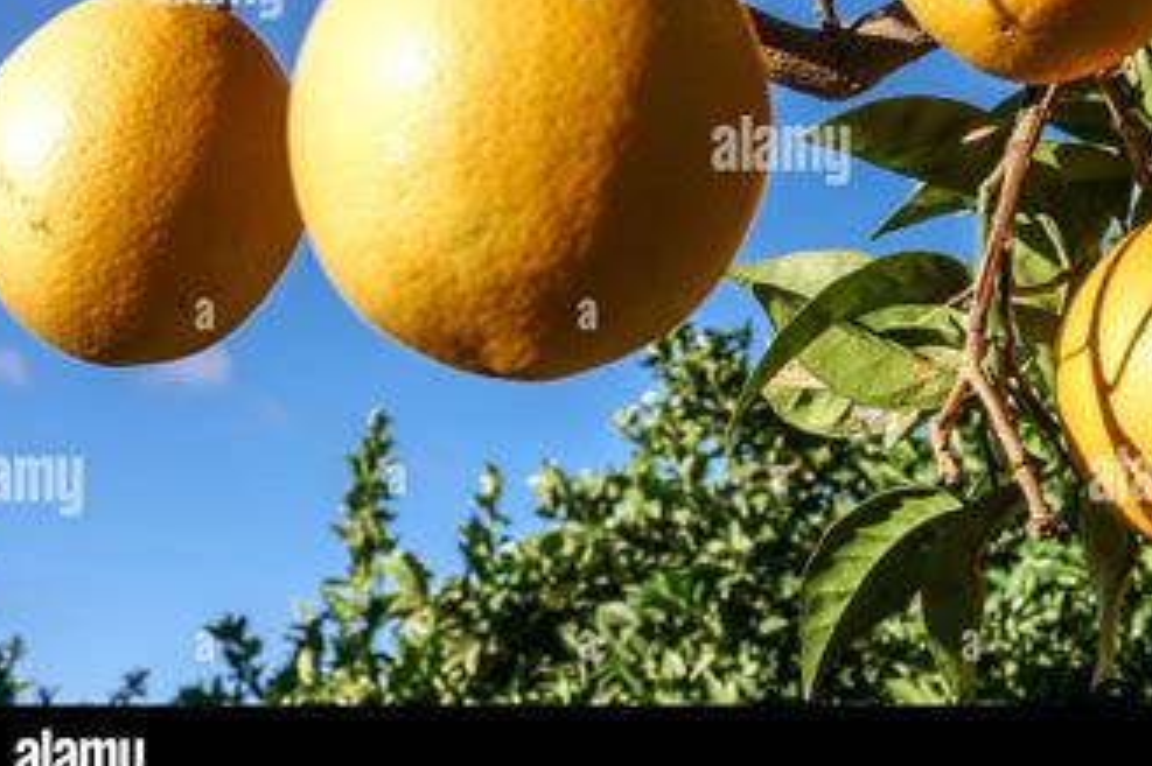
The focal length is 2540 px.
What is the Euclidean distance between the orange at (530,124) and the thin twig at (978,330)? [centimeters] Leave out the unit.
17.5
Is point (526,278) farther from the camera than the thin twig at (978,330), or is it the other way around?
thin twig at (978,330)
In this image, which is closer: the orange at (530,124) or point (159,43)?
orange at (530,124)
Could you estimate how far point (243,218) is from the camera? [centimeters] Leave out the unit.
48.0
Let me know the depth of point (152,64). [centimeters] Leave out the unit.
48.7
